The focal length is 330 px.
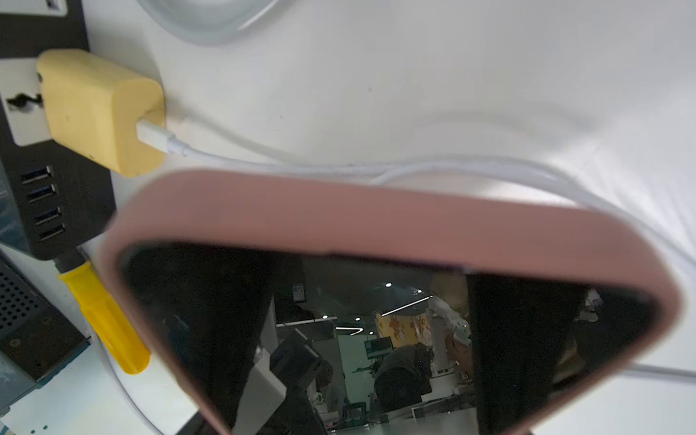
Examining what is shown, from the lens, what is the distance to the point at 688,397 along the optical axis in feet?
0.43

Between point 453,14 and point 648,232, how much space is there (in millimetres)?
100

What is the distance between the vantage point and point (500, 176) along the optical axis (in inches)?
4.92

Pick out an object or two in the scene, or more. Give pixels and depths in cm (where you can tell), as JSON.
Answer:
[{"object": "phone", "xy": [396, 211]}, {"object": "yellow charger", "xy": [95, 111], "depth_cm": 14.4}, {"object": "black power strip", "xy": [80, 205], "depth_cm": 18.8}]

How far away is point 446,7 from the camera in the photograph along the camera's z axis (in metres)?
0.11

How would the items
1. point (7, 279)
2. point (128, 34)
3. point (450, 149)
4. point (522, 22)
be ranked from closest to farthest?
point (522, 22)
point (450, 149)
point (128, 34)
point (7, 279)

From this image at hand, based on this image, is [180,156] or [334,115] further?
[180,156]

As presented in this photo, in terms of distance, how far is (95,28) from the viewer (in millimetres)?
162

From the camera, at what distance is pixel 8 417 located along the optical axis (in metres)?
0.49

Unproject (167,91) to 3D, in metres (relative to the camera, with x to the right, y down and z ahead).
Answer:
(-0.088, -0.057, 0.162)

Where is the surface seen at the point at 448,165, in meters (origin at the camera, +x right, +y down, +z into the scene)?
(0.040, -0.019, 0.129)

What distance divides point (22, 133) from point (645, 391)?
0.979ft

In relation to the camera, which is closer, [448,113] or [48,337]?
[448,113]

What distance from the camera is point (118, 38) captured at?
0.16m

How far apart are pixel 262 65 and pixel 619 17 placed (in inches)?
4.88

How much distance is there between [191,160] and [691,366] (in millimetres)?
240

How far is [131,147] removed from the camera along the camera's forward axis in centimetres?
15.6

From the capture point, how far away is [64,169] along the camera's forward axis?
0.17 m
